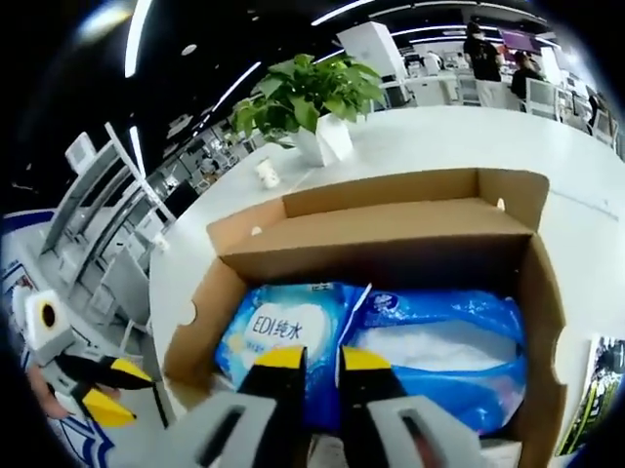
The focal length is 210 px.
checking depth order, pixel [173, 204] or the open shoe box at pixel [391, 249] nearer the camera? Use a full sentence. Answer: Checking pixel [173, 204] against the open shoe box at pixel [391, 249], the one with less depth is the open shoe box at pixel [391, 249].
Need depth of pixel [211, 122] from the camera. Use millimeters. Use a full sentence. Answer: Measured from the camera, pixel [211, 122] is 4493 mm away.
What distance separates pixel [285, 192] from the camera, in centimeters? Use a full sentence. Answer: The distance from the camera to pixel [285, 192] is 49.5 cm.
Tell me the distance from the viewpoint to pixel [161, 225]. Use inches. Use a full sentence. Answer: In camera coordinates, pixel [161, 225] has a depth of 60.8 in.
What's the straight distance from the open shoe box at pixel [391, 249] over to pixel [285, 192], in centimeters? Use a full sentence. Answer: The Euclidean distance from the open shoe box at pixel [391, 249] to pixel [285, 192] measures 41.5 cm.
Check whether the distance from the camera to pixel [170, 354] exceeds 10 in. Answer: no
